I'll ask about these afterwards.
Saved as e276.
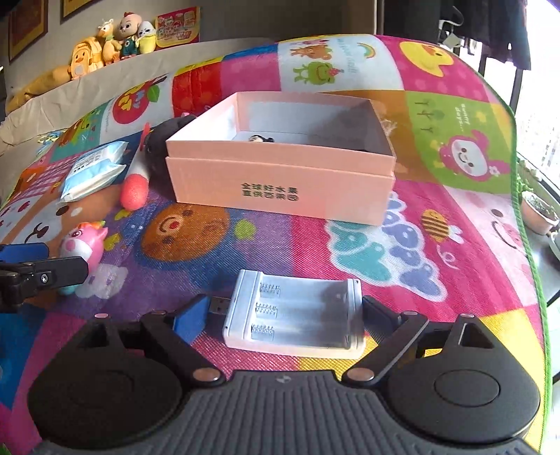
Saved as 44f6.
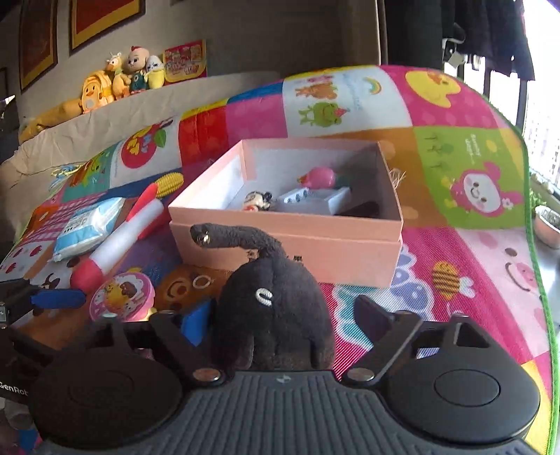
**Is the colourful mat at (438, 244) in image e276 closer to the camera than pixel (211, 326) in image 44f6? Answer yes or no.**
No

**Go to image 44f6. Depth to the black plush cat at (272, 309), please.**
0.11 m

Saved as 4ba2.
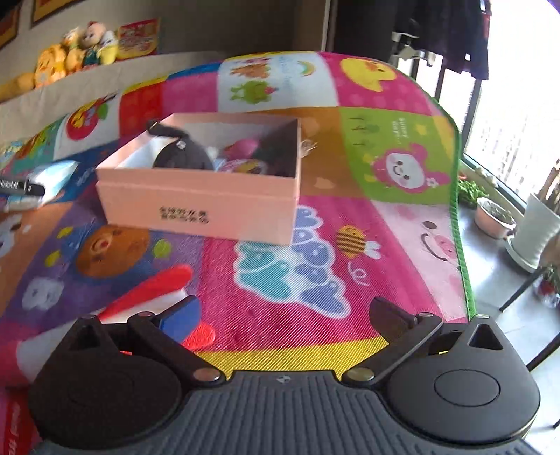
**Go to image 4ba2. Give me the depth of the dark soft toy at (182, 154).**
0.22 m

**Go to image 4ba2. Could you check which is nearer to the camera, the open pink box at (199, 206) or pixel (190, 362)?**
Pixel (190, 362)

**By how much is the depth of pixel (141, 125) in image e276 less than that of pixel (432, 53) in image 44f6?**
0.24 m

